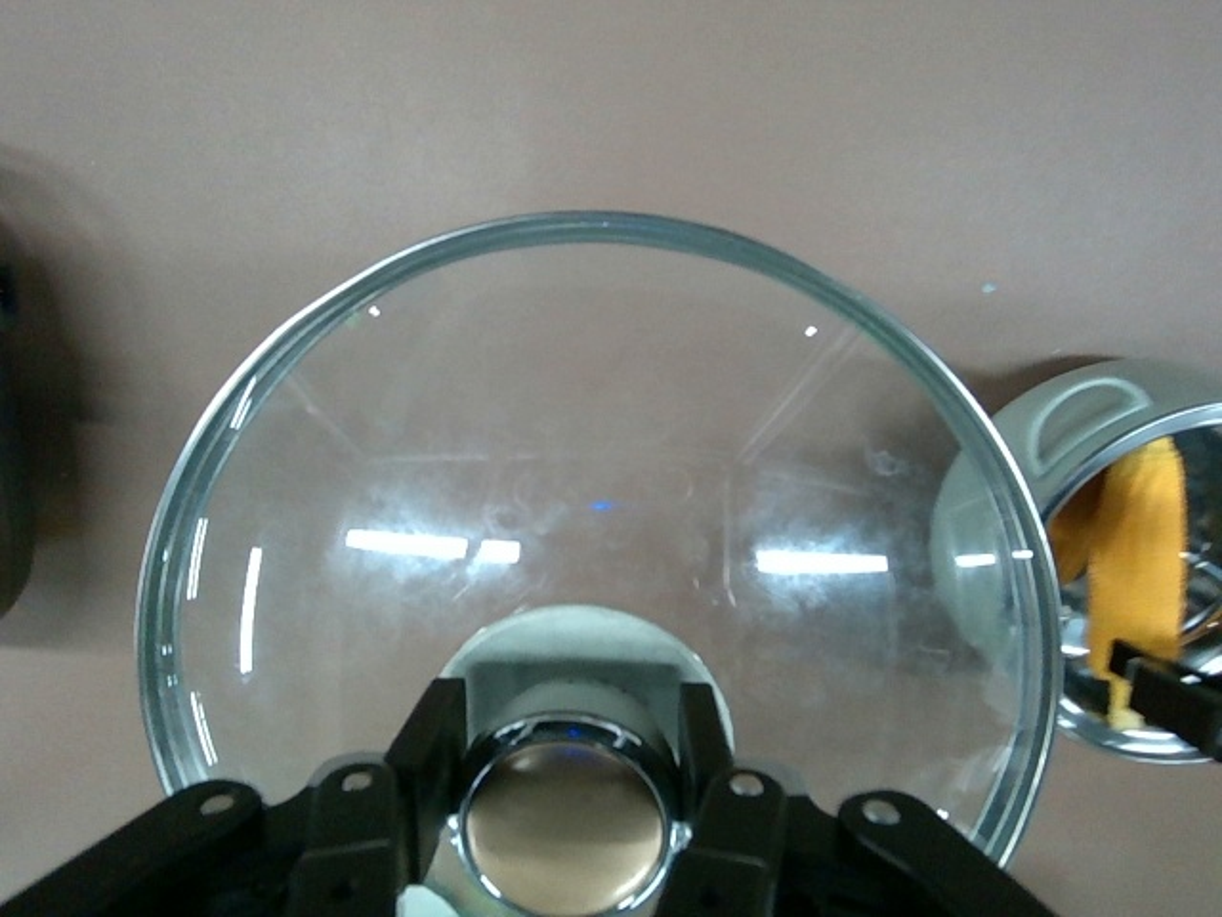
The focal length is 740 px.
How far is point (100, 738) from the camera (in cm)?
67.0
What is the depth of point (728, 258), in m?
0.176
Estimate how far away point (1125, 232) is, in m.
0.501
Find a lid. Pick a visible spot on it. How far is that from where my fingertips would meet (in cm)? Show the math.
Where the fingertips would meet: pixel (570, 746), depth ≈ 16.4 cm
Lid: pixel (422, 434), depth ≈ 21.8 cm
Ahead = object depth − fingertip depth = 21.8 − 16.4 = 5.4 cm
Right of the fingertips ≈ -4.7 cm
Down from the fingertips ≈ -7.2 cm
Straight-line distance = √(ahead² + right² + down²) = √(5.4² + (-4.7)² + (-7.2)²) = 10.2 cm
